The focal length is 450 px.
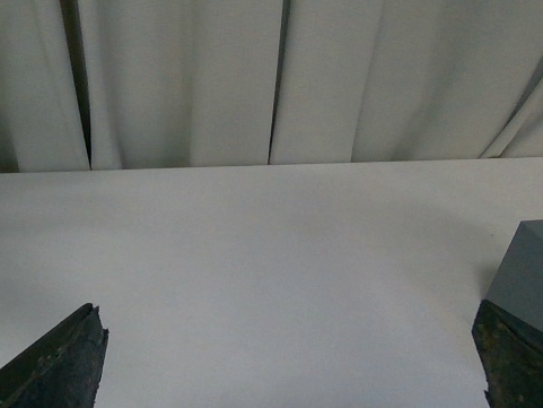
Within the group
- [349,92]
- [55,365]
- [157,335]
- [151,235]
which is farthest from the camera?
[349,92]

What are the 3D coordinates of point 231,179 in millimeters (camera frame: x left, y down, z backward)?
(47, -29, -538)

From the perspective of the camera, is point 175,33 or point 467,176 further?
point 467,176

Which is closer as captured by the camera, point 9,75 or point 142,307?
point 142,307

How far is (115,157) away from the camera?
52.8 cm

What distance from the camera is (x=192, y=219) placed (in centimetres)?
46.0

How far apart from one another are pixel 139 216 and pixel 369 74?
0.298m

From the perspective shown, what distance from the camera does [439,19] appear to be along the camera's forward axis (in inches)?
19.84

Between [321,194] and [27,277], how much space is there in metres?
0.314

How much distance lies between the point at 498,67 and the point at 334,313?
368 millimetres

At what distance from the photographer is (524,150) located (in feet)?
2.083

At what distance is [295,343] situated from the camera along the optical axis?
32.6 centimetres

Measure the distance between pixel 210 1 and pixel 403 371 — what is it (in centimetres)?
37.1

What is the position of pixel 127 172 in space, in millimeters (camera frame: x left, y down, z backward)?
(174, -38, -536)

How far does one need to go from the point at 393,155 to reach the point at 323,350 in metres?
0.353

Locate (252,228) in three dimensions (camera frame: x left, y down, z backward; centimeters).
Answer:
(2.0, 2.5, -45.3)

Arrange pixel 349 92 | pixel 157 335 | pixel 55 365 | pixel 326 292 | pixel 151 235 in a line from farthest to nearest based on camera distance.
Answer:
pixel 349 92
pixel 151 235
pixel 326 292
pixel 157 335
pixel 55 365

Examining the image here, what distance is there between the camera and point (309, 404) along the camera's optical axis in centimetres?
28.2

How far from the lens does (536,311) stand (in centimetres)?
31.3

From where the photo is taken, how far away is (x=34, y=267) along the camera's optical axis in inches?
14.77

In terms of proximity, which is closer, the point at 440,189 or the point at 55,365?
the point at 55,365

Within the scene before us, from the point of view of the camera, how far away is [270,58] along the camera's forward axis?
48.1 cm

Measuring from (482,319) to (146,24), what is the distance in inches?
17.50
